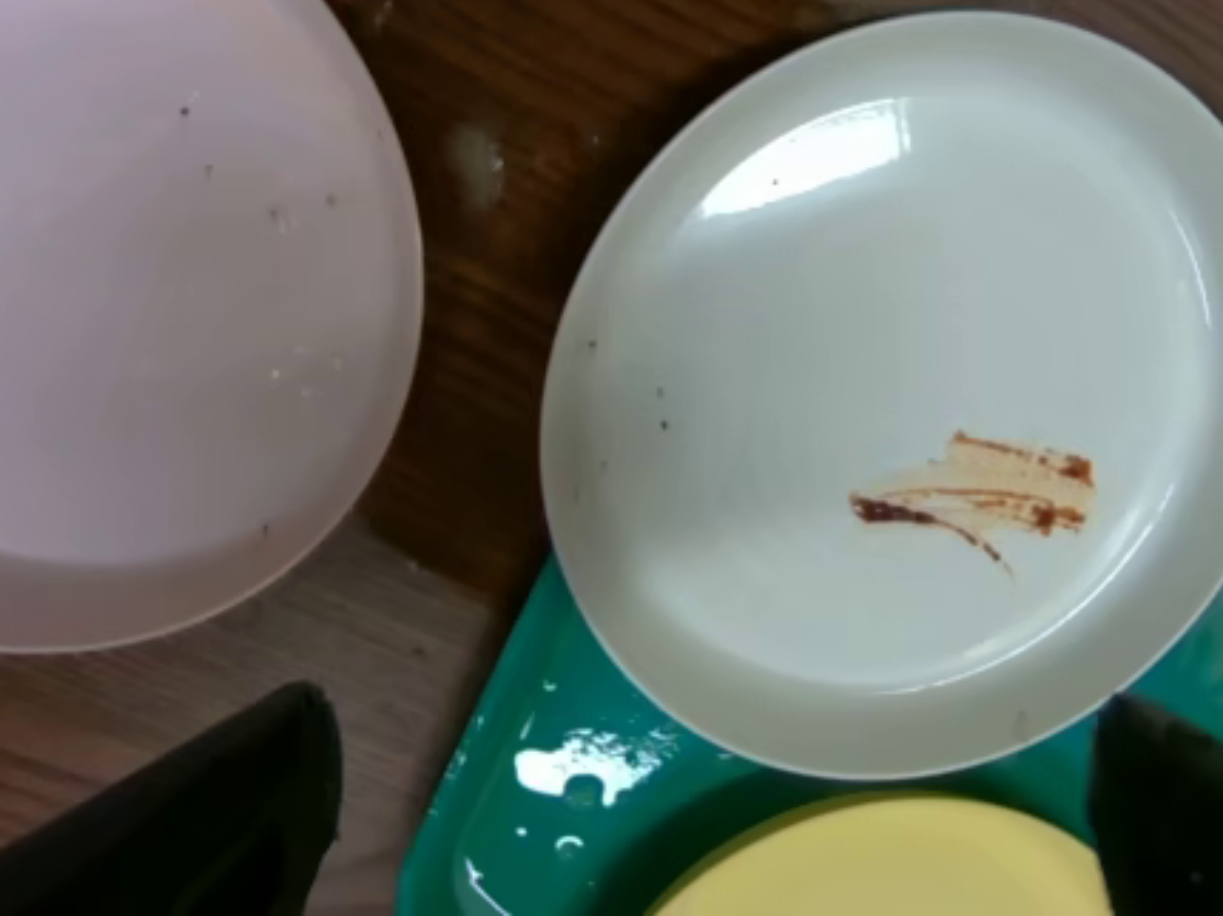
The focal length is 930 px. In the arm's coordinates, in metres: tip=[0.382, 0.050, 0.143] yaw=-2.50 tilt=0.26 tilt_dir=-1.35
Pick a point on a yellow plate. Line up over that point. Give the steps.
Yellow plate: pixel (897, 869)
Going straight down, the gripper lands at: (652, 433)
Gap right in the image ≈ 0.071 m
Gap up in the image ≈ -0.137 m
Image right, in the arm's axes = (cos(yaw), sin(yaw)) = (cos(-2.50), sin(-2.50)) = (-0.801, -0.598)
Image up, in the arm's axes = (-sin(yaw), cos(yaw)) = (0.598, -0.801)
Move = gap right × image right + gap up × image up = 0.071 × (-0.801, -0.598) + (-0.137) × (0.598, -0.801) = (-0.139, 0.067) m
Goal = tip + move = (0.382, 0.050) + (-0.139, 0.067) = (0.243, 0.117) m
Distance to move = √((-0.139)² + 0.067²) = 0.154 m
Already lined up (within 0.02 m)? 0.154 ≥ 0.02, so no
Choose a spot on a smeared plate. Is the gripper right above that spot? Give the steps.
Smeared plate: pixel (922, 391)
Going straight down, the gripper lands at: (652, 433)
Gap right in the image ≈ 0.068 m
Gap up in the image ≈ 0.008 m
Image right, in the arm's axes = (cos(yaw), sin(yaw)) = (cos(-2.50), sin(-2.50)) = (-0.801, -0.598)
Image up, in the arm's axes = (-sin(yaw), cos(yaw)) = (0.598, -0.801)
Move = gap right × image right + gap up × image up = 0.068 × (-0.801, -0.598) + 0.008 × (0.598, -0.801) = (-0.050, -0.047) m
Goal = tip + move = (0.382, 0.050) + (-0.050, -0.047) = (0.332, 0.003) m
Distance to move = √((-0.050)² + (-0.047)²) = 0.069 m
Lined up (within 0.02 m)? 0.069 ≥ 0.02, so no
